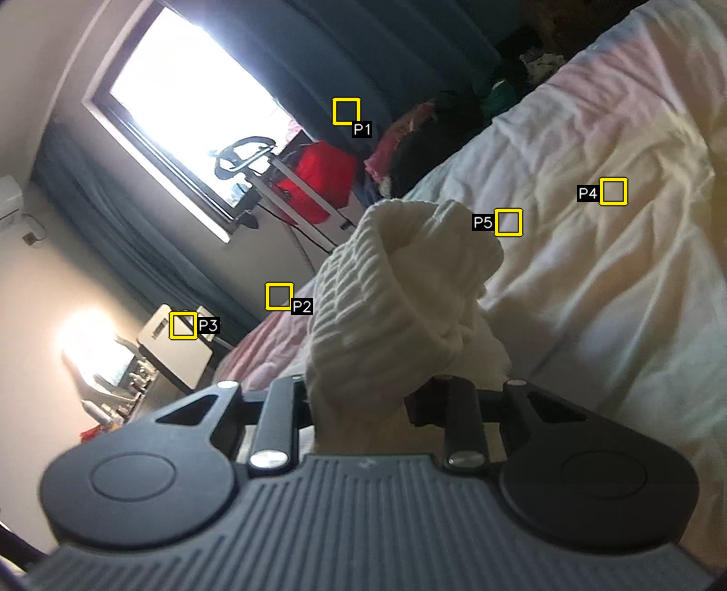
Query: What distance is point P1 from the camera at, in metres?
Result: 1.37 m
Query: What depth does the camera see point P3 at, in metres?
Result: 1.46 m
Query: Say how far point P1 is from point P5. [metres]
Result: 1.27 m
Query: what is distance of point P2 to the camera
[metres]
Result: 1.94 m
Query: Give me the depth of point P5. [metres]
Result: 0.35 m
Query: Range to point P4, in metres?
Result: 0.24 m
